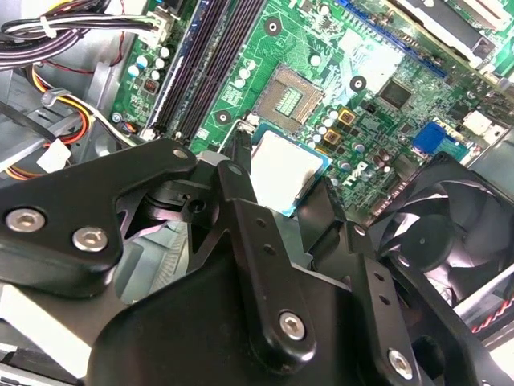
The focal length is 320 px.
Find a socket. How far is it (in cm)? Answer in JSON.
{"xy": [289, 98], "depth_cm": 24.3}
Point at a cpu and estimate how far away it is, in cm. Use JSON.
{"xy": [285, 170], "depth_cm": 14.9}
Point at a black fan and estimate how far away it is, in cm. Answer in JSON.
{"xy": [450, 242], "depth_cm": 17.4}
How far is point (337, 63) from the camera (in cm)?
23.1
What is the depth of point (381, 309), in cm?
8.0
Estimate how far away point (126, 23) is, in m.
0.183
